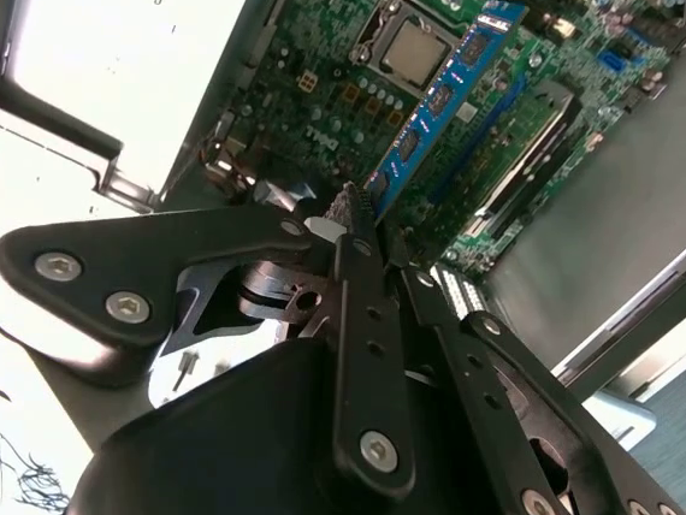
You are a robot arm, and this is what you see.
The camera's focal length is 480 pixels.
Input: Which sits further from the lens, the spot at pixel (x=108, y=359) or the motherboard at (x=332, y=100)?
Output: motherboard at (x=332, y=100)
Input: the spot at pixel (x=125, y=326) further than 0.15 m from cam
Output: no
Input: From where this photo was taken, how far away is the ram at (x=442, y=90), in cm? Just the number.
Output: 15.3
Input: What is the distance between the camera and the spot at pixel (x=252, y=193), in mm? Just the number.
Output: 300
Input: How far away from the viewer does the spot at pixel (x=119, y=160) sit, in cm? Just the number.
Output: 21.3
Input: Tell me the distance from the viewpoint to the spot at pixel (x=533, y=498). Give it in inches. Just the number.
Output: 2.8
